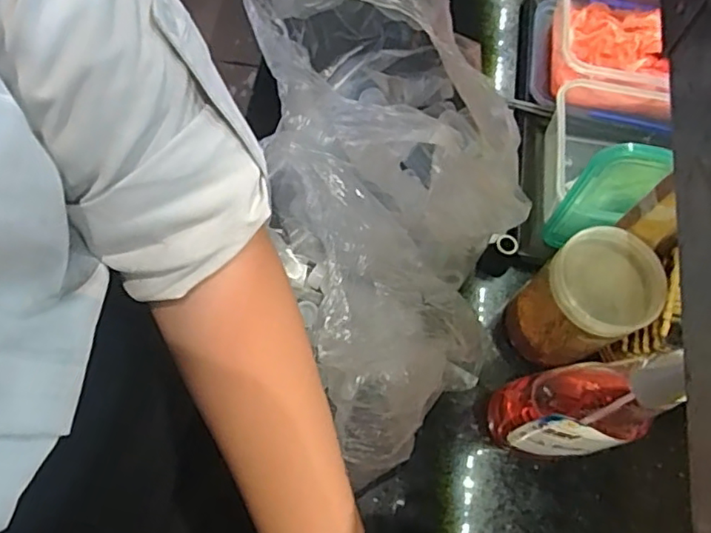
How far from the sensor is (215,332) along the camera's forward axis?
0.997ft

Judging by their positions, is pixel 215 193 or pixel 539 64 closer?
pixel 215 193

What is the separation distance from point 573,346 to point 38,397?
1.357ft

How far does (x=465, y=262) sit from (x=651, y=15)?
0.40 m

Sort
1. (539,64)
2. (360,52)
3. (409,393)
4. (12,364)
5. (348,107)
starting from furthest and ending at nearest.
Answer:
(539,64) → (360,52) → (348,107) → (409,393) → (12,364)

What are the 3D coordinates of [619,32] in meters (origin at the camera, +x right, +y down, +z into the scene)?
(0.316, -0.281, 0.712)

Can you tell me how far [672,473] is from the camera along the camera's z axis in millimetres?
576

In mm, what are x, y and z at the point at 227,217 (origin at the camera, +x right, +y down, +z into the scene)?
(-62, -24, 288)

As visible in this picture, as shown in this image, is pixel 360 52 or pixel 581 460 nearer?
pixel 581 460

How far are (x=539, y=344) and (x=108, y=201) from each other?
0.44m

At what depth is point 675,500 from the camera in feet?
1.86

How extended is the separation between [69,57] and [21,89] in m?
0.02

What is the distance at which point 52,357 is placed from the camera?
0.899 feet

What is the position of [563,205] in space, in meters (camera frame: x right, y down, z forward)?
(0.207, -0.061, 0.589)

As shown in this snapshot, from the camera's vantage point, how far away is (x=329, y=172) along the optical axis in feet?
1.60

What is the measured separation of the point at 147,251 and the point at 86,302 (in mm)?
38

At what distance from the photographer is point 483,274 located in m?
0.64

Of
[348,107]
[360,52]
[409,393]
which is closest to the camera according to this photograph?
[409,393]

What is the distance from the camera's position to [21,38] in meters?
0.21

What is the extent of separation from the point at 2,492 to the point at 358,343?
0.25 metres

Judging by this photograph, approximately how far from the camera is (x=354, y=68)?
0.67m

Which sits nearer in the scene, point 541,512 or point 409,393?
point 409,393

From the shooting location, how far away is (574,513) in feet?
1.81
